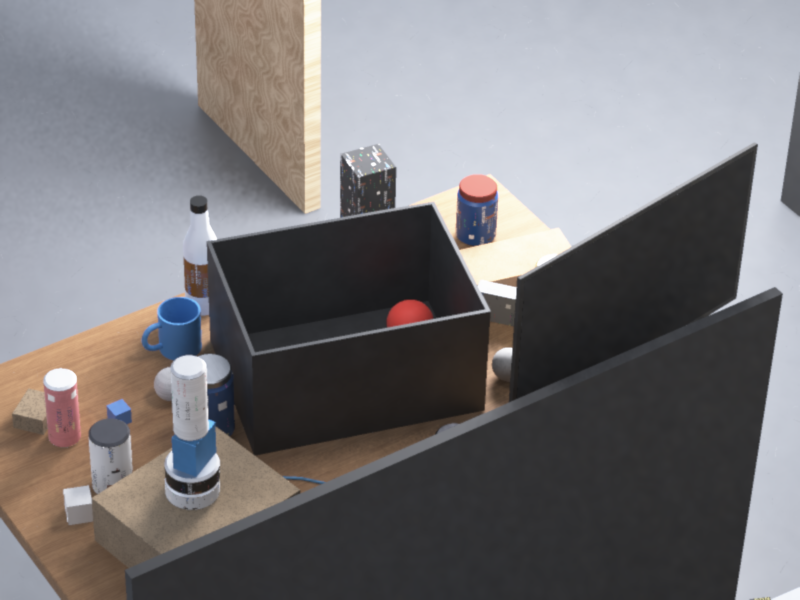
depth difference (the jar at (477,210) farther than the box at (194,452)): 2.2 ft
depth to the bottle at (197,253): 14.3 ft
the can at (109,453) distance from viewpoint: 13.2 ft
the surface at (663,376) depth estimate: 13.3 ft
